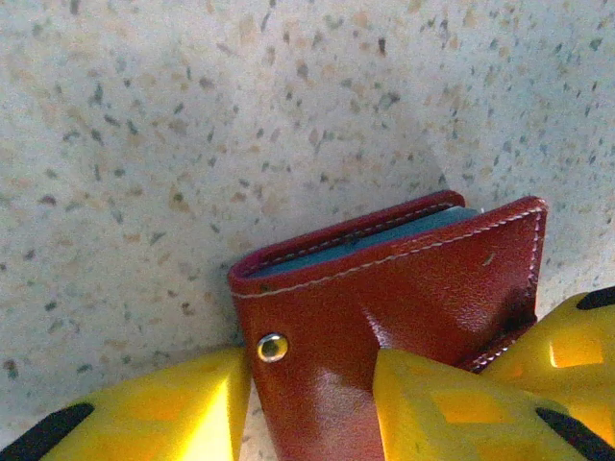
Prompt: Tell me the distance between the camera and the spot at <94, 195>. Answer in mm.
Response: 72 millimetres

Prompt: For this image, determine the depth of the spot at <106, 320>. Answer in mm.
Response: 79 millimetres

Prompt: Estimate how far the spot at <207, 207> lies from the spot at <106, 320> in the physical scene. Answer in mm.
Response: 32 millimetres

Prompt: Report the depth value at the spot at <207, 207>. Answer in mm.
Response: 80 millimetres

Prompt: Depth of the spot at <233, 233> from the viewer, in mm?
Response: 84 millimetres

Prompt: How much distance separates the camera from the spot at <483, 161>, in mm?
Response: 104 millimetres

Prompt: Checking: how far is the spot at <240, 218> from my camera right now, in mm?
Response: 83 millimetres

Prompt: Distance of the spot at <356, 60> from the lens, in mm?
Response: 83 millimetres

